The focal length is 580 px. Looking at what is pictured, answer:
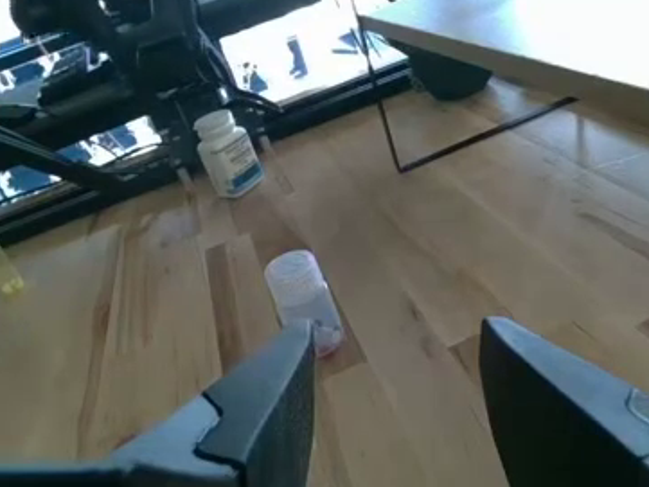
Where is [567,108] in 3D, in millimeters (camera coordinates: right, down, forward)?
(237, -132, 557)

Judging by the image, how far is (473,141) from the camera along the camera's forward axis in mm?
557

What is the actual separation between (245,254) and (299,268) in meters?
0.171

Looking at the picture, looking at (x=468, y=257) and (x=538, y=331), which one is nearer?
(x=538, y=331)

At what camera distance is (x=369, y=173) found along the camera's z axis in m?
0.568

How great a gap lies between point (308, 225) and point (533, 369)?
43.8 centimetres

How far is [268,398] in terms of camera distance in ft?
0.238

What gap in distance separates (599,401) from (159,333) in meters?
0.409

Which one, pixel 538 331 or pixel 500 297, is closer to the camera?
pixel 538 331

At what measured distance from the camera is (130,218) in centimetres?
66.8

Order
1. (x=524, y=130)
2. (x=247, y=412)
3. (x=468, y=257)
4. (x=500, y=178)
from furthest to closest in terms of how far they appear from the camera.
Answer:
(x=524, y=130)
(x=500, y=178)
(x=468, y=257)
(x=247, y=412)

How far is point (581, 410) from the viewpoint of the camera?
6.8 cm

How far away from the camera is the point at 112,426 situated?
14.58 inches

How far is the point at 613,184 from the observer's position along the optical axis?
42.2 cm

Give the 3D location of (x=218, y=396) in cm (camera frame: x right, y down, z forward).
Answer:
(-1.3, 1.9, 7.4)

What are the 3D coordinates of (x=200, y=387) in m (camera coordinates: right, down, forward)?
(-0.078, 0.091, 0.375)

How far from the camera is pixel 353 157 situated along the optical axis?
61.6cm

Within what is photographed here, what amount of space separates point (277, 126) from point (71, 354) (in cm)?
39.1

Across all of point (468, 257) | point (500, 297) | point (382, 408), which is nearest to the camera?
point (382, 408)

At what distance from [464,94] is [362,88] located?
155mm

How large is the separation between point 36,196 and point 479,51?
650mm

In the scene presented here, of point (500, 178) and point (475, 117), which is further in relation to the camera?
point (475, 117)

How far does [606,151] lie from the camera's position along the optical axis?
0.465 metres
